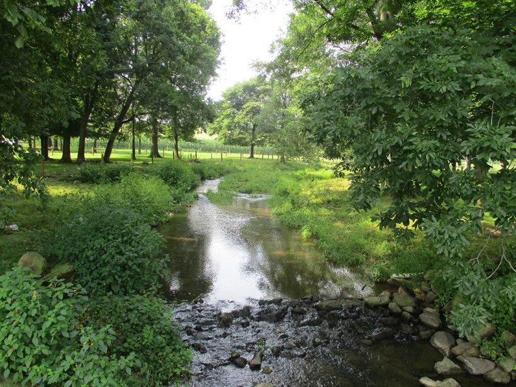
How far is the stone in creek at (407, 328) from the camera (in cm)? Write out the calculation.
Endpoints: (399, 328), (415, 328)
True span ~ 34.1 cm
Apparent span = 415 - 399 = 16 px
Focal length ~ 340 px
Depth = focal length * true span / apparent span = 340 * 34.1 / 16 = 724.6 cm
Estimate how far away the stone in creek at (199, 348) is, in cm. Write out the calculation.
Endpoints: (191, 343), (207, 351)
True span ~ 34.0 cm
Apparent span = sqrt((207 - 191)**2 + (351 - 343)**2) = 18 px
Depth = focal length * true span / apparent span = 340 * 34.0 / 18 = 642.2 cm
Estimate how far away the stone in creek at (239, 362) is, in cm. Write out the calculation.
Endpoints: (231, 361), (247, 361)
True span ~ 28.6 cm
Apparent span = 247 - 231 = 16 px
Depth = focal length * true span / apparent span = 340 * 28.6 / 16 = 607.8 cm
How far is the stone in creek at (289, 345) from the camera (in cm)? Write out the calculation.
Endpoints: (282, 345), (296, 345)
True span ~ 29.7 cm
Apparent span = 296 - 282 = 14 px
Depth = focal length * true span / apparent span = 340 * 29.7 / 14 = 721.3 cm
